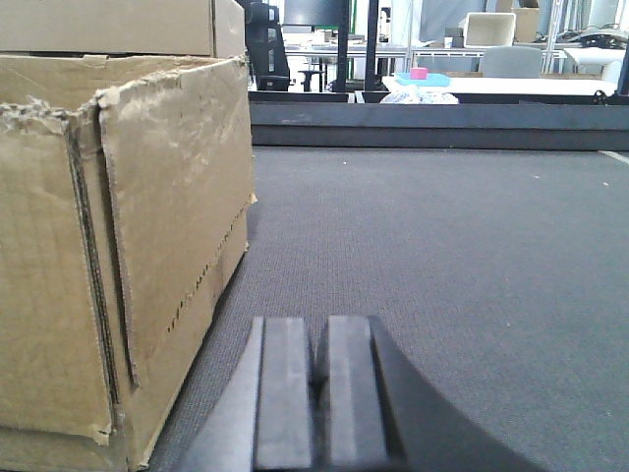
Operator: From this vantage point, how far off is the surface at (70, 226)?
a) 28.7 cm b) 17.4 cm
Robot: b
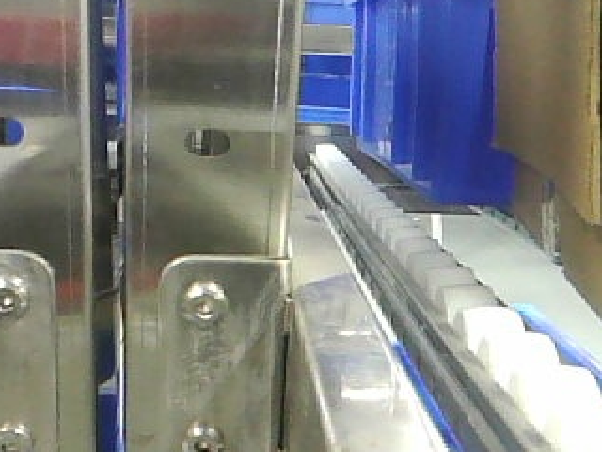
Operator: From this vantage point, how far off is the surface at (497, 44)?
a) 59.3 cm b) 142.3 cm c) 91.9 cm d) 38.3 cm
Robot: a
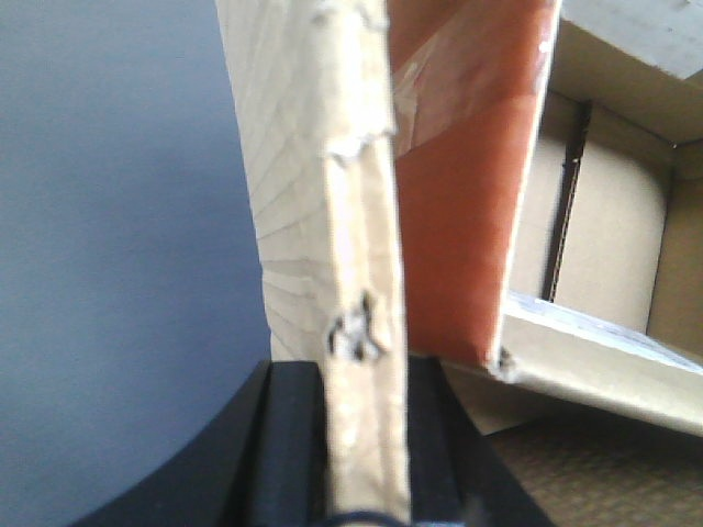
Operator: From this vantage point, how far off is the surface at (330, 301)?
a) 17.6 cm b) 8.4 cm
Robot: b
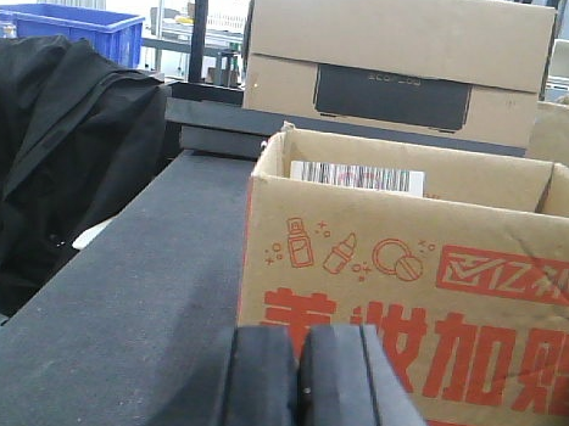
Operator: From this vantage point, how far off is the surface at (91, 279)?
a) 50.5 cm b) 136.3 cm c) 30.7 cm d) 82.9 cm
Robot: a
